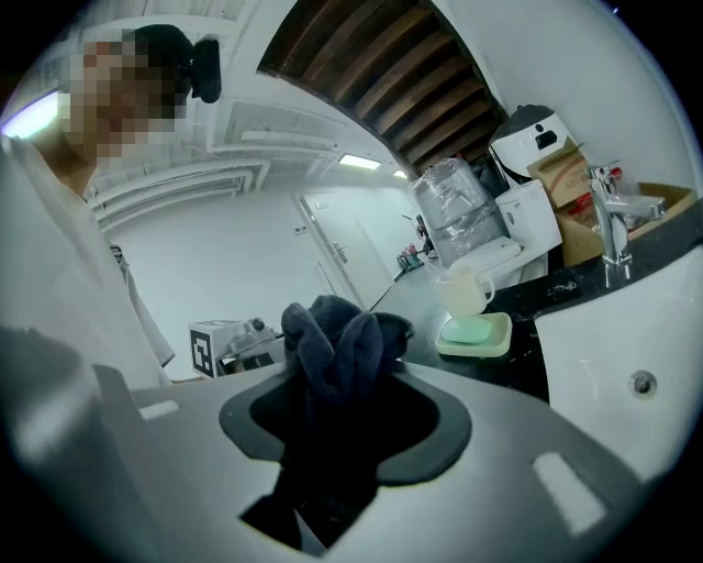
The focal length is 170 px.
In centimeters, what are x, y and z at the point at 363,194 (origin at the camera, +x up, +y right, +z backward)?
(175.2, 30.3, -326.4)

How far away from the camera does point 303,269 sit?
2.007m

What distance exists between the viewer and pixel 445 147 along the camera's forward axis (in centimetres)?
153.0

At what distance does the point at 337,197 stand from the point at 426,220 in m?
1.980

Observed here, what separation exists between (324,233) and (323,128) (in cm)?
145.2

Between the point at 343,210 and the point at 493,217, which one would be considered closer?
the point at 493,217

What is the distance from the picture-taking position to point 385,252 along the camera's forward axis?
10.167ft

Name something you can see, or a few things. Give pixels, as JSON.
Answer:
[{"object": "dark blue cloth", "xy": [336, 345]}]

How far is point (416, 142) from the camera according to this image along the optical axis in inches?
60.24

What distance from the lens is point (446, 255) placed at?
3.947 feet

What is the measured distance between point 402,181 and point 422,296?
14.328ft

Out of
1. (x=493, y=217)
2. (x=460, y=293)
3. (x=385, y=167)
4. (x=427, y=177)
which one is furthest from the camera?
(x=385, y=167)

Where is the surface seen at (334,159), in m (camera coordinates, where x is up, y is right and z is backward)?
(1.827, -0.219, -2.266)

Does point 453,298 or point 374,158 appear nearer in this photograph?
point 453,298

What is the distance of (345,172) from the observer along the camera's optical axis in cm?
314.7

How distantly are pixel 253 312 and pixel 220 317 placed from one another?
323mm

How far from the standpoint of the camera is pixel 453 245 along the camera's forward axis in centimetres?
114.2

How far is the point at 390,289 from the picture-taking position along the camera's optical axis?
9.629 feet
